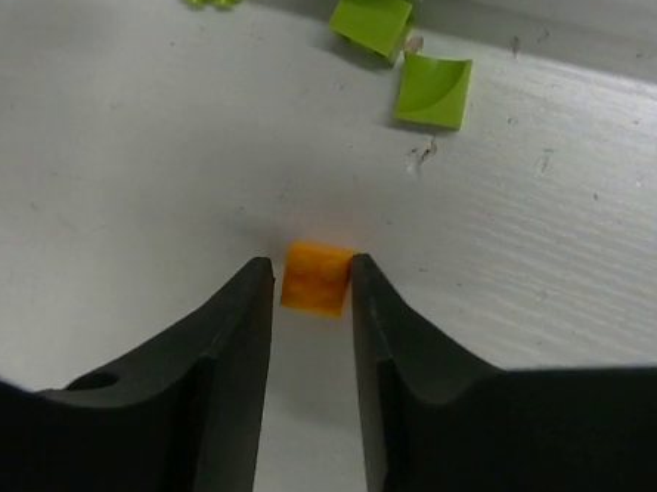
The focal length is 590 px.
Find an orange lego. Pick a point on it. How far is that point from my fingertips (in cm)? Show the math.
Where the fingertips would meet: pixel (311, 269), depth: about 14.9 cm
Orange lego: pixel (318, 266), depth: about 14.7 cm
Ahead = object depth - fingertip depth = 14.7 - 14.9 = -0.2 cm
Right of the fingertips: about 0.2 cm
Down from the fingertips: about -0.1 cm
Straight-line distance = sqrt(ahead^2 + right^2 + down^2) = sqrt((-0.2)^2 + 0.2^2 + (-0.1)^2) = 0.3 cm
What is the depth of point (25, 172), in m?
0.171
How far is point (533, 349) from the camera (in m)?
0.146
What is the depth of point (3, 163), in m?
0.173
